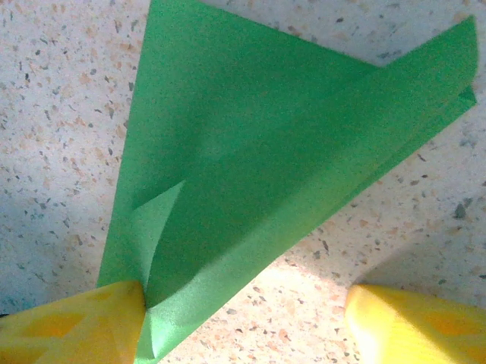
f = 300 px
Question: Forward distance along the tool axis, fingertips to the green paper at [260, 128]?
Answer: 1.1cm

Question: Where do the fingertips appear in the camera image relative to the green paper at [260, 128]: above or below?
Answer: below

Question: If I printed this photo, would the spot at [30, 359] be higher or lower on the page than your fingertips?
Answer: lower

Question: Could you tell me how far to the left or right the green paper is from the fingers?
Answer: 0.3cm to the right

